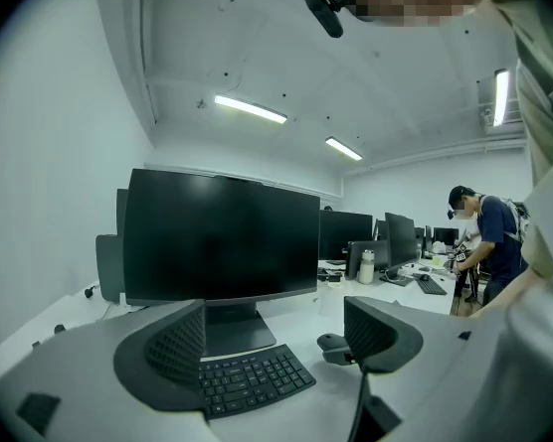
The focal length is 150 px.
- Say the depth of pixel (177, 256).
1) 0.75 metres 2) 0.20 metres 3) 0.48 metres 4) 0.31 metres
- 4)
- Say the depth of pixel (321, 180).
1) 8.43 metres 2) 2.33 metres 3) 4.43 metres
- 3)
- Say the depth of pixel (296, 107).
1) 1.30 metres 2) 0.65 metres 3) 2.61 metres
- 3)
- Say the depth of pixel (177, 164).
1) 0.61 metres 2) 1.59 metres 3) 2.57 metres 4) 0.98 metres
- 3)
- Say the depth of pixel (291, 94).
1) 2.29 metres 2) 4.87 metres
- 1)
- Say the depth of pixel (298, 151).
1) 2.14 metres 2) 4.07 metres
- 2)
